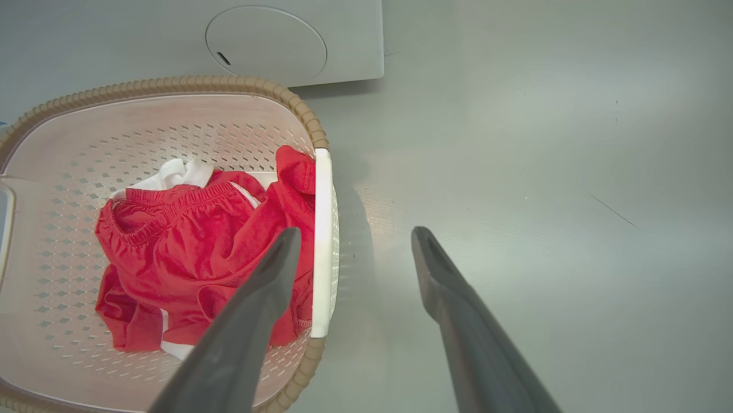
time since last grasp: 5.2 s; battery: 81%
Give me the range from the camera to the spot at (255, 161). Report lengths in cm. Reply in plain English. I'd say 27.7 centimeters.
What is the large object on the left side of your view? A laundry basket
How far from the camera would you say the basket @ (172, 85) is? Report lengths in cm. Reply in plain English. Depth: 21.5 centimeters.
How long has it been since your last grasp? 5.2 seconds
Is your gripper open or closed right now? My gripper is open, with a gap between its two fingers.
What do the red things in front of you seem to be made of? They seem to be made of soft fabric.
